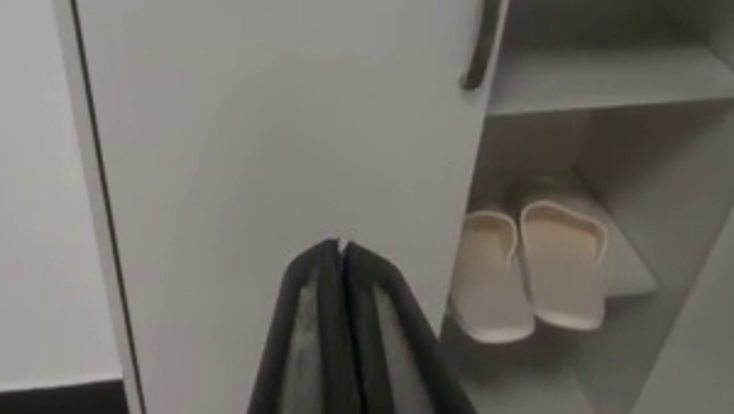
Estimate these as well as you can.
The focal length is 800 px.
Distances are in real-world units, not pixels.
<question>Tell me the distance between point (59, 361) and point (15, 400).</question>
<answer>94 mm</answer>
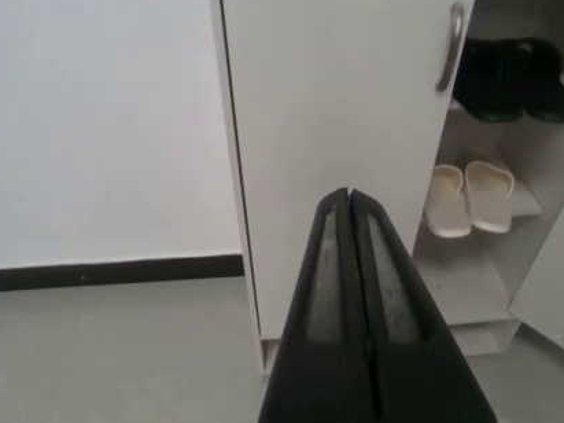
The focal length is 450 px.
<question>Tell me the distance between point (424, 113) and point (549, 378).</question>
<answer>810 mm</answer>
